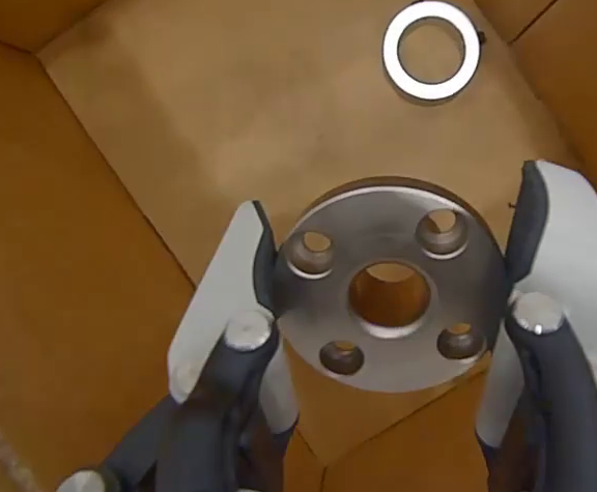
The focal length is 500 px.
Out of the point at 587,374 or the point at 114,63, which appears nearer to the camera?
the point at 587,374

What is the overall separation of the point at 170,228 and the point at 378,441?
0.552 feet

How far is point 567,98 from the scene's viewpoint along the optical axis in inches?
8.62

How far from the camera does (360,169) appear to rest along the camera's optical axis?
0.891 ft

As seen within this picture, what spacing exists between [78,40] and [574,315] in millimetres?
297

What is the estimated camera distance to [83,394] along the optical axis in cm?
18.8

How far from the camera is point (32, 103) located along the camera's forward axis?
0.893ft

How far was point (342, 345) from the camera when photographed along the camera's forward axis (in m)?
0.126

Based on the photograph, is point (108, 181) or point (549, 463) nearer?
point (549, 463)

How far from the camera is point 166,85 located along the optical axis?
0.935 ft

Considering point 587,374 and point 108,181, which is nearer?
point 587,374

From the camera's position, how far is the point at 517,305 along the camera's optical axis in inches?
3.25

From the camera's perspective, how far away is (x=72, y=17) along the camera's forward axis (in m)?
0.282

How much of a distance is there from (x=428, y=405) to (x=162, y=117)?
8.69 inches

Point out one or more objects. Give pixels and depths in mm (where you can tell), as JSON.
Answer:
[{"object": "small metal ring", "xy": [392, 50]}, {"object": "round steel flange", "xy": [400, 351], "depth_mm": 121}]

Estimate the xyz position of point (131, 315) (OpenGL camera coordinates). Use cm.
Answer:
(-7.3, -3.1, -23.9)

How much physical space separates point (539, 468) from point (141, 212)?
10.61 inches

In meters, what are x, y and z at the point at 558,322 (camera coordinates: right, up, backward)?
(0.043, -0.014, -0.078)
